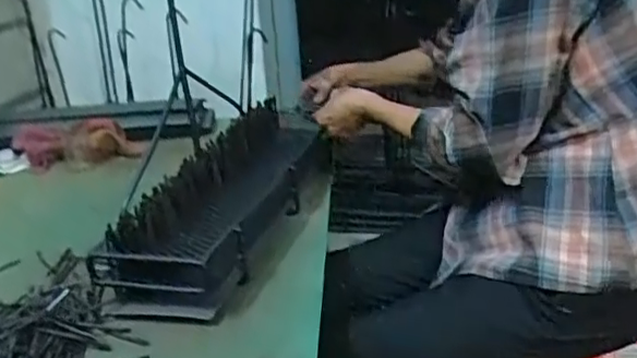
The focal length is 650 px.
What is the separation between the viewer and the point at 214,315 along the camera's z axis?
0.72 m

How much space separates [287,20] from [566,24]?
1.54 m

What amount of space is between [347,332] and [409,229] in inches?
8.59

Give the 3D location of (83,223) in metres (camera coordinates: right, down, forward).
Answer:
(-0.382, 0.072, 1.059)

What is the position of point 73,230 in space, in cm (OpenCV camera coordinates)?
(-38.5, 8.1, 102.6)

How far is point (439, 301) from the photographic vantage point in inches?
33.17

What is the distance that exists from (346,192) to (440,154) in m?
0.45

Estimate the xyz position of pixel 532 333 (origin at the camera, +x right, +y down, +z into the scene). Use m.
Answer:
(0.269, 0.193, 0.817)

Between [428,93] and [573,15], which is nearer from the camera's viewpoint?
[573,15]

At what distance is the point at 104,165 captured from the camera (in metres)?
1.32

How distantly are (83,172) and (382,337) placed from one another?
2.277 feet

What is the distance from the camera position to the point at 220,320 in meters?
0.72

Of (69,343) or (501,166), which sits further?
(501,166)

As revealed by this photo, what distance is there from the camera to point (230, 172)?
3.170ft

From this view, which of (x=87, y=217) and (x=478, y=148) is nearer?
(x=478, y=148)

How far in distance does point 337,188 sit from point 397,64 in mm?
270

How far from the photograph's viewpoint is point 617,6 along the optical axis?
2.567ft

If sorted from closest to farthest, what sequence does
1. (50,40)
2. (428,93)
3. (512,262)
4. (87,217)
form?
1. (512,262)
2. (87,217)
3. (428,93)
4. (50,40)

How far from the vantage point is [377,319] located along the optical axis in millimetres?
884

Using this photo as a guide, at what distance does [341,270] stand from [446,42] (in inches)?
16.74

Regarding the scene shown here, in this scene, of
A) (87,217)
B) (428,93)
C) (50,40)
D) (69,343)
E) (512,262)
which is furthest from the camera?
(50,40)

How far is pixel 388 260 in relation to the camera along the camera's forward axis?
3.382 ft

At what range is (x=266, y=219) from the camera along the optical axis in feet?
3.08
